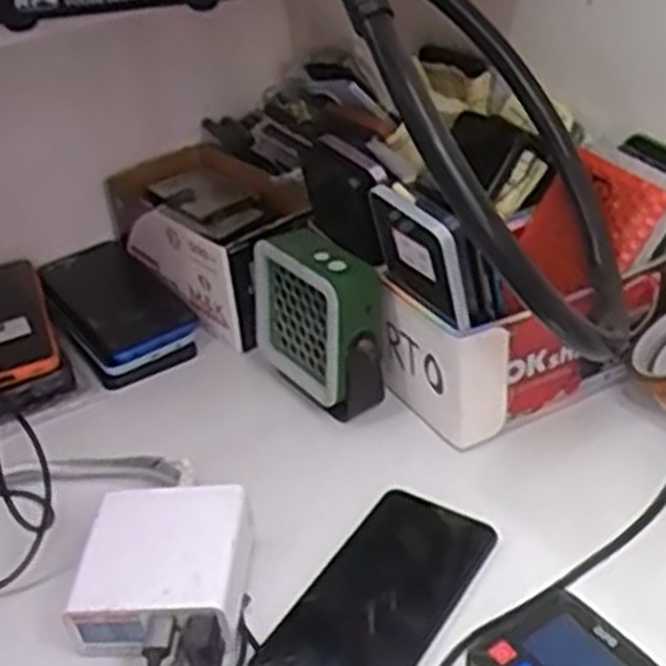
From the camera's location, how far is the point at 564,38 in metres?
0.71

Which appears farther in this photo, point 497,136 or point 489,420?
point 497,136

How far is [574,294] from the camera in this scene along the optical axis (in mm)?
610

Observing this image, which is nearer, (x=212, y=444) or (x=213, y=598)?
(x=213, y=598)

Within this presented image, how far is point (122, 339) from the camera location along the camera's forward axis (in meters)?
0.76

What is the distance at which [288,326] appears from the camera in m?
0.69

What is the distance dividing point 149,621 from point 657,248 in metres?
0.39

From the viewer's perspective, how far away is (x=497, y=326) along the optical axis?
591 mm

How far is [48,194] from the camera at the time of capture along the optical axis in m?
0.92

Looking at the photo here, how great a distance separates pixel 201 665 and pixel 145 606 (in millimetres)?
42

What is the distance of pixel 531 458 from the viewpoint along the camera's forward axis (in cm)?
63.6

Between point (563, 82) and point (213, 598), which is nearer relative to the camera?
point (213, 598)

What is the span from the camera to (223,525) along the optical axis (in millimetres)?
531

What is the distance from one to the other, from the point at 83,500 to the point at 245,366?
0.554ft

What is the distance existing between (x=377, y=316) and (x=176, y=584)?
225mm

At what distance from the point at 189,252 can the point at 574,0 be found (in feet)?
1.10

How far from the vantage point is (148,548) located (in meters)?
0.53

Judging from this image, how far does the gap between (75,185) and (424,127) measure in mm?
535

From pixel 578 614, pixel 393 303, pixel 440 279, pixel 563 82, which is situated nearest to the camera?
pixel 578 614

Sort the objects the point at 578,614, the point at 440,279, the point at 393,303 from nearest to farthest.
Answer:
1. the point at 578,614
2. the point at 440,279
3. the point at 393,303

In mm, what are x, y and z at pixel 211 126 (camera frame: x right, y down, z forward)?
(-109, -185, 861)

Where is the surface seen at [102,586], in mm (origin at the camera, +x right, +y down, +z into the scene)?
(-122, 134, 513)

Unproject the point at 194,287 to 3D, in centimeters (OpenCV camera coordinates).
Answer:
(-10.8, -3.6, 75.6)
